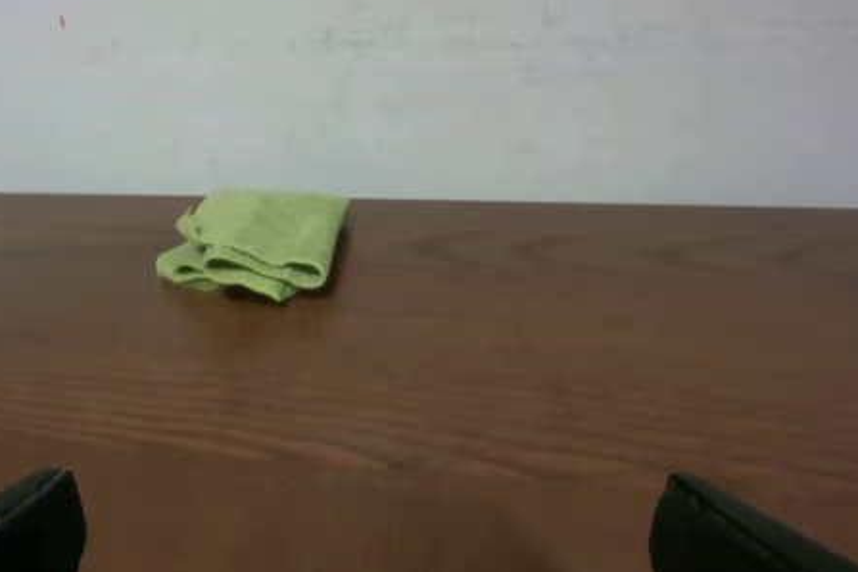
(1) How far does the arm still need to advance before the fingertips are even with the green cloth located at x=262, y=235? Give it in centimeters. Number only.
Solution: 37.9
